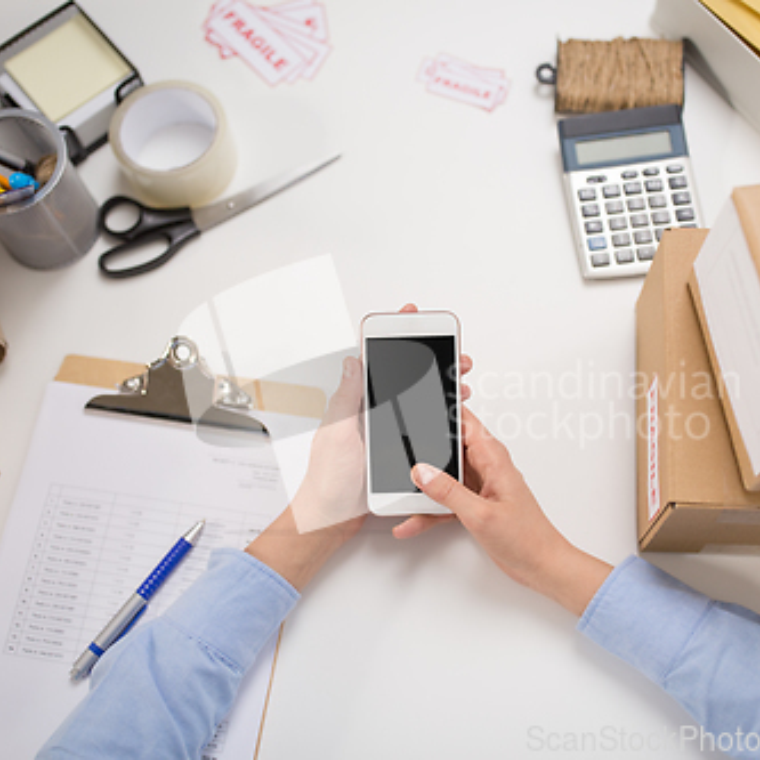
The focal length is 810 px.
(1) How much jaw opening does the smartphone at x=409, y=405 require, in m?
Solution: 0.067 m
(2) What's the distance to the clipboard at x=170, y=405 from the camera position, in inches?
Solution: 25.3 in
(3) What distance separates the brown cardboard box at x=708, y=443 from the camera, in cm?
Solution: 51.4 cm
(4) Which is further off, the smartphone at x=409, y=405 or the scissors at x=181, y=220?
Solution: The scissors
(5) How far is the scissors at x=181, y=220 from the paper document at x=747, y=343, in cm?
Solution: 47.1 cm
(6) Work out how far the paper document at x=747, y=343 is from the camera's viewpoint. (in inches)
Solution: 18.6 in
